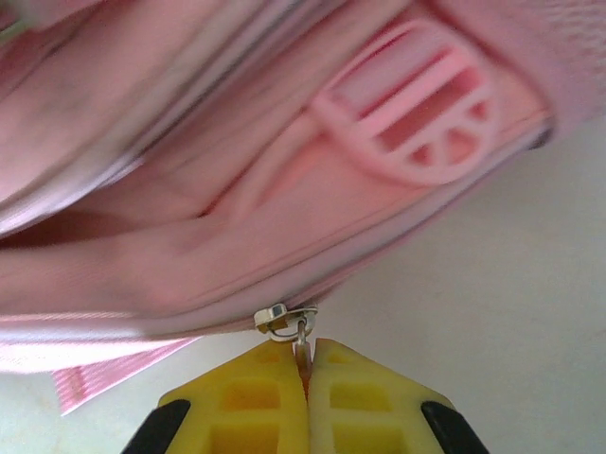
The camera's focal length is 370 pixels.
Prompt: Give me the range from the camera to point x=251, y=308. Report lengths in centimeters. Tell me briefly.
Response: 8.4 centimeters or so.

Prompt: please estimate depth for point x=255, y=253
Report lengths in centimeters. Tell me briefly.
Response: Approximately 8.5 centimeters.

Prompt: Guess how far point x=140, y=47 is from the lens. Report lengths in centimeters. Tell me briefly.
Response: Approximately 7.7 centimeters.

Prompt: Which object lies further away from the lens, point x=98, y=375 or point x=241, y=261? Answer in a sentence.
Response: Point x=98, y=375 is the more distant one.

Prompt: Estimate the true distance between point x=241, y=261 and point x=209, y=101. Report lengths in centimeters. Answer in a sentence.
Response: That's roughly 3.8 centimeters.

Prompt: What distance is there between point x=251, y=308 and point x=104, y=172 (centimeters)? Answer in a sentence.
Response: They're about 4.5 centimeters apart.

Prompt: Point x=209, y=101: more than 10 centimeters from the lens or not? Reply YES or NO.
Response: NO

